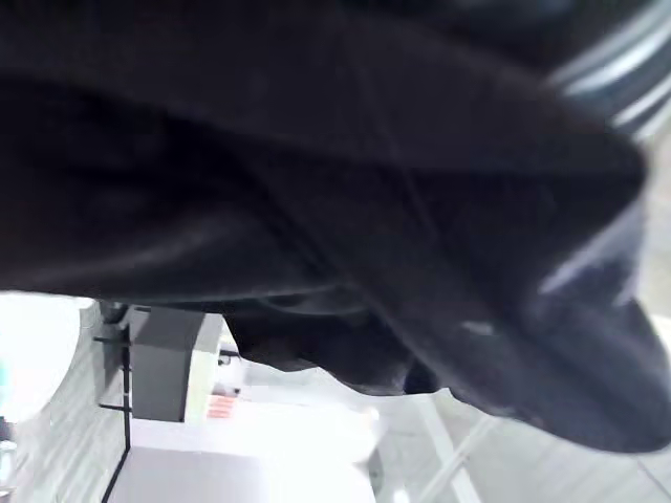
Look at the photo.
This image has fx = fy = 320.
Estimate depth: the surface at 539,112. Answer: 66 millimeters
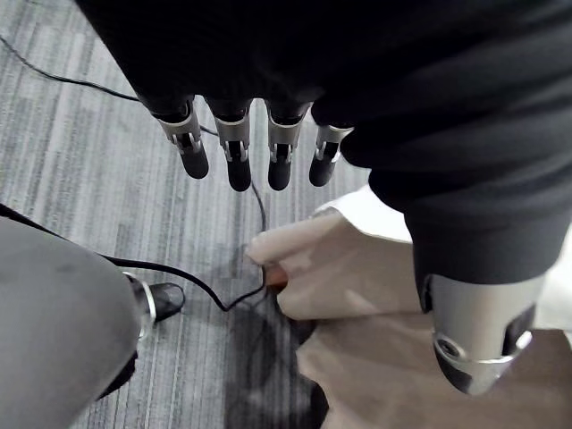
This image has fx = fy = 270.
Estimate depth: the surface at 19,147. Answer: 500 millimeters
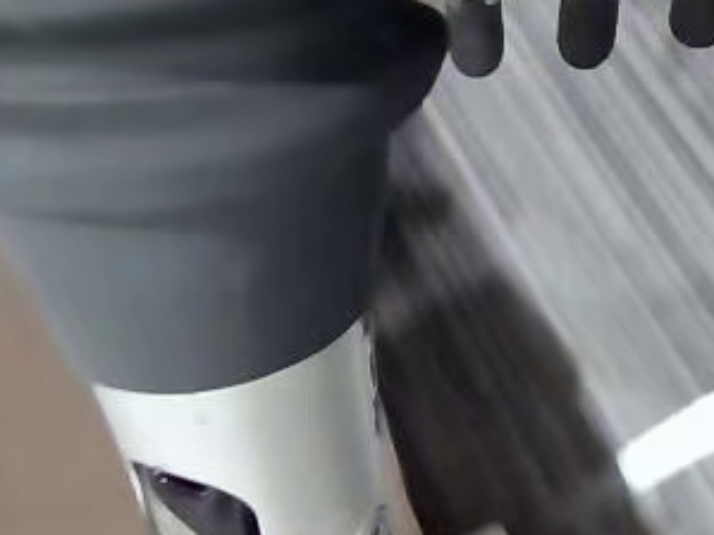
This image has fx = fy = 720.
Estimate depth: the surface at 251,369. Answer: 75 millimeters
